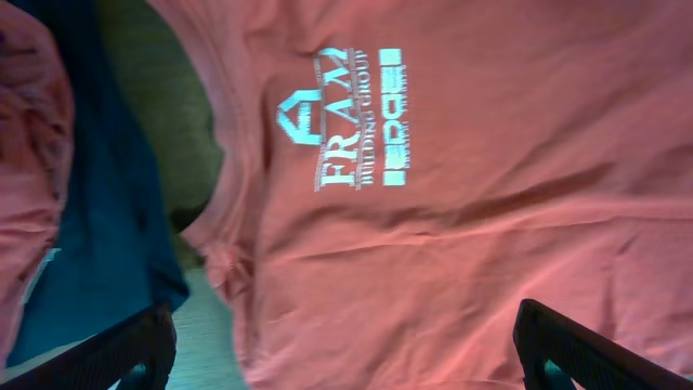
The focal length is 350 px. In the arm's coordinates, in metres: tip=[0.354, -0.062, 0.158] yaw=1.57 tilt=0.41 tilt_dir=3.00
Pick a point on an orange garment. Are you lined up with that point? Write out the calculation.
Orange garment: pixel (453, 133)
Spot straight below the gripper: (333, 229)
Gap right in the image ≈ 0.089 m
Gap up in the image ≈ 0.071 m
Image right, in the arm's axes = (cos(yaw), sin(yaw)) = (cos(1.57), sin(1.57)) = (0.001, 1.000)
Image up, in the arm's axes = (-sin(yaw), cos(yaw)) = (-1.000, 0.001)
Move = gap right * image right + gap up * image up = 0.089 * (0.001, 1.000) + 0.071 * (-1.000, 0.001) = (-0.071, 0.089) m
Target = tip + move = (0.354, -0.062) + (-0.071, 0.089) = (0.283, 0.027) m
Distance to move = sqrt((-0.071)^2 + 0.089^2) = 0.114 m
Lined up (within 0.02 m)? 0.114 >= 0.02, so no
